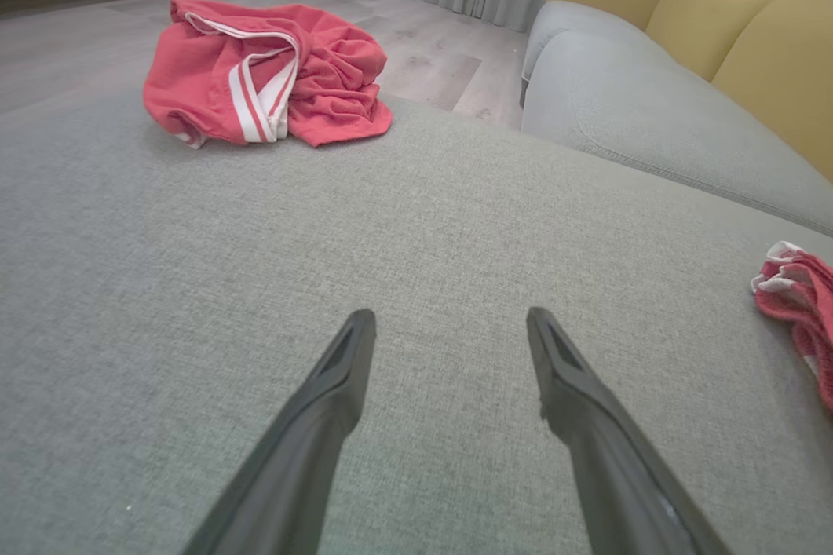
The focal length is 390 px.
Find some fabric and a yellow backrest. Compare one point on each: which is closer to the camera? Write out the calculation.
Fabric: at (262, 73), depth: about 26.8 cm
Yellow backrest: at (635, 12), depth: about 224.2 cm
Compare the depths: 26.8 < 224.2
Answer: fabric
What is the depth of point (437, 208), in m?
0.244
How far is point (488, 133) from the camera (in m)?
0.368
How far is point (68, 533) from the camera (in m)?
0.110
